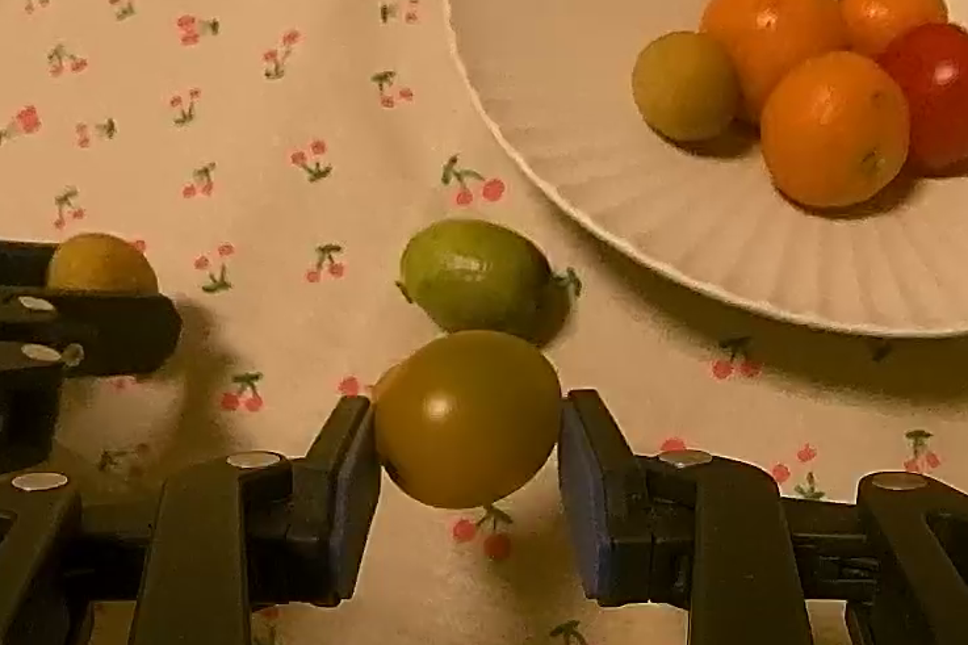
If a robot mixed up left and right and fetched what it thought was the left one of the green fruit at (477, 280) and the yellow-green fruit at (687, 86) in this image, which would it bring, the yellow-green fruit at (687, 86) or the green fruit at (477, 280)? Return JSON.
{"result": "the yellow-green fruit"}

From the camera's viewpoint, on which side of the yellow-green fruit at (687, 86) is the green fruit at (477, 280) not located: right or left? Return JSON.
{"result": "right"}

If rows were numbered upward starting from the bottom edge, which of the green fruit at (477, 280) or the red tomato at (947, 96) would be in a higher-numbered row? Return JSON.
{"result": "the red tomato"}

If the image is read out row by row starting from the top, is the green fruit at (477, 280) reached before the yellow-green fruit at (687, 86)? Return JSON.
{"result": "no"}

